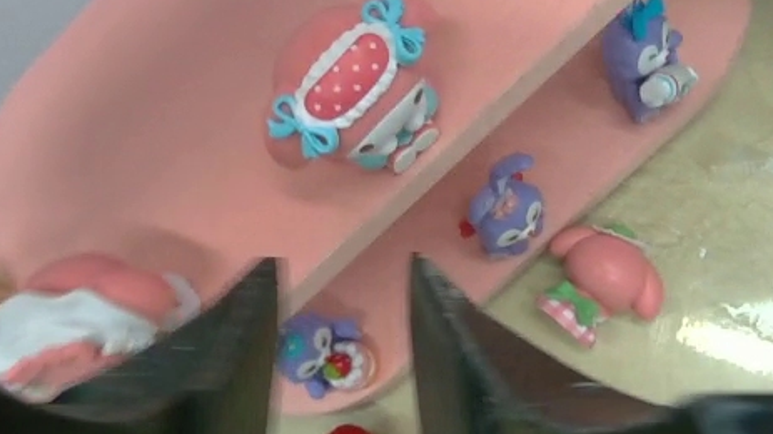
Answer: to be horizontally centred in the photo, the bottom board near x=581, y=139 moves left.
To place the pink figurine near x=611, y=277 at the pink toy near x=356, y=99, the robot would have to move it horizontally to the left in the image.
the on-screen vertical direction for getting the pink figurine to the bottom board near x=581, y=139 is up
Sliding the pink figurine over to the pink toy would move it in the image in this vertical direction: up.
